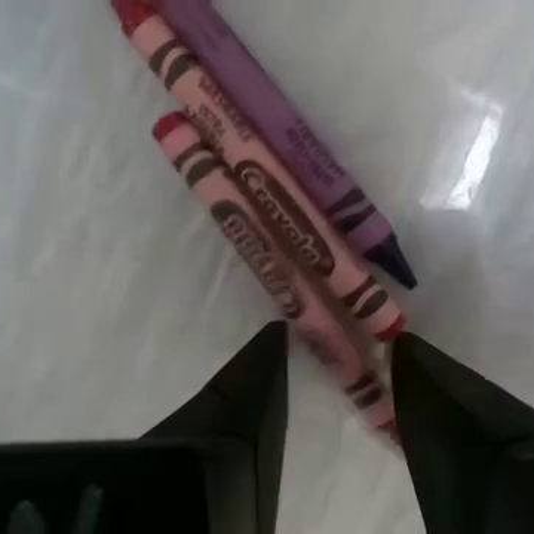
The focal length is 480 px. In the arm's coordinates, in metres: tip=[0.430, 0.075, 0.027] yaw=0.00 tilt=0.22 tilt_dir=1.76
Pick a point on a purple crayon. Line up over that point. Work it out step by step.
Purple crayon: at (282, 132)
Spot straight below the gripper: (343, 350)
Offset right in the image ~ -0.013 m
Offset up in the image ~ 0.048 m
Image right, in the arm's axes = (cos(yaw), sin(yaw)) = (cos(0.00), sin(0.00)) = (1.000, 0.000)
Image up, in the arm's axes = (-sin(yaw), cos(yaw)) = (0.000, 1.000)
Move = offset right * image right + offset up * image up = -0.013 * (1.000, 0.000) + 0.048 * (0.000, 1.000) = (-0.013, 0.048) m
New position = tip + move = (0.430, 0.075) + (-0.013, 0.048) = (0.417, 0.123) m
Length of the move = sqrt((-0.013)**2 + 0.048**2) = 0.050 m
Lined up already (within 0.02 m)? 0.050 >= 0.02, so no
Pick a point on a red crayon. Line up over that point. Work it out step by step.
Red crayon: at (266, 252)
Spot straight below the gripper: (343, 350)
Offset right in the image ~ -0.016 m
Offset up in the image ~ 0.023 m
Image right, in the arm's axes = (cos(yaw), sin(yaw)) = (cos(0.00), sin(0.00)) = (1.000, 0.000)
Image up, in the arm's axes = (-sin(yaw), cos(yaw)) = (0.000, 1.000)
Move = offset right * image right + offset up * image up = -0.016 * (1.000, 0.000) + 0.023 * (0.000, 1.000) = (-0.016, 0.023) m
New position = tip + move = (0.430, 0.075) + (-0.016, 0.023) = (0.414, 0.098) m
Length of the move = sqrt((-0.016)**2 + 0.023**2) = 0.028 m
Lined up already (within 0.02 m)? 0.028 >= 0.02, so no
